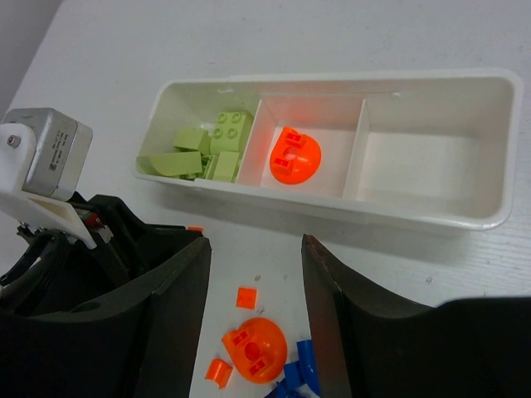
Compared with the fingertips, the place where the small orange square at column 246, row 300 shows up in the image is lower.
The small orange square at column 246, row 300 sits 270 mm from the camera.
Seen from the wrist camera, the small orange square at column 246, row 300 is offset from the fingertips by 12 mm left.
